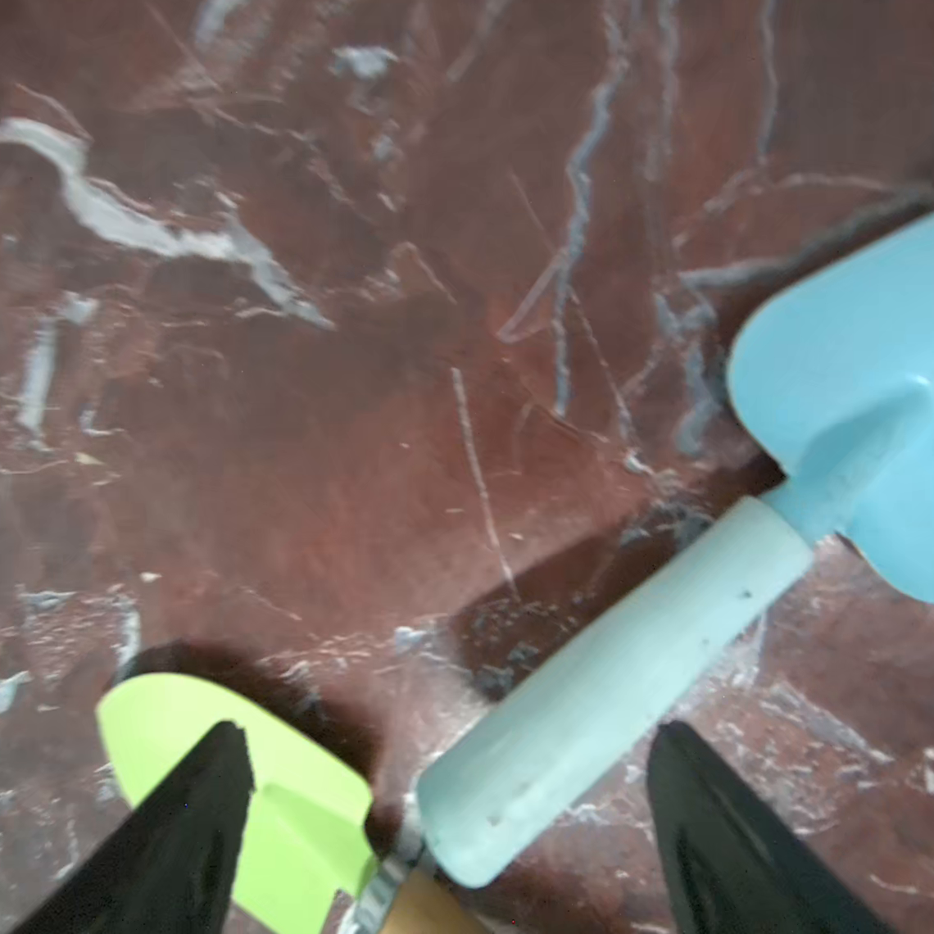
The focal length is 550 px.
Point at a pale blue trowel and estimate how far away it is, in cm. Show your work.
Location: (737, 580)
Edge pixels: (756, 315), (907, 593)
Size in pixels = sqrt((907 - 756)^2 + (593 - 315)^2) = 316 px
Real size: about 6.8 cm
Distance from the camera = focal length * real size / size in pixels = 550 * 6.8 / 316 = 11.8 cm
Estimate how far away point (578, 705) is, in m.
0.121
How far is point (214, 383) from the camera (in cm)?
15.9
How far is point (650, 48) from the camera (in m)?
0.118
